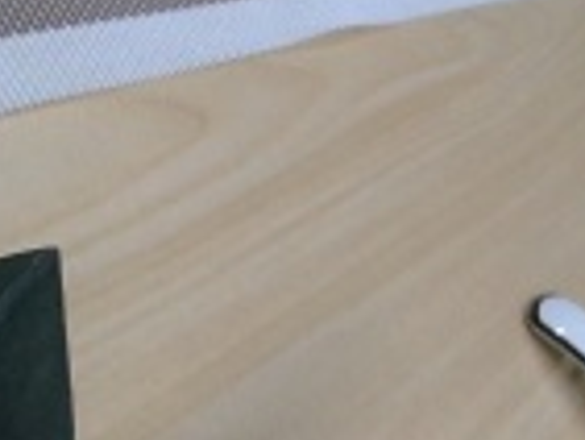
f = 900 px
- what is distance of the surface at column 433, row 417 to the camera
- Roughly 18.0 centimetres
- Which is nearest the camera out of the surface at column 574, row 172 and the surface at column 363, row 421?
- The surface at column 363, row 421
- Now find how far the surface at column 574, row 172 is from the surface at column 416, row 271.
- Roughly 9.4 centimetres
- how far is it the surface at column 126, row 18 to the surface at column 433, row 417
- Roughly 10.2 centimetres
- I'm checking: the surface at column 528, row 176 further than 63 centimetres from the camera?
- No
- How much further away from here is the surface at column 416, row 271 than the surface at column 230, row 317?
- Roughly 3.8 centimetres
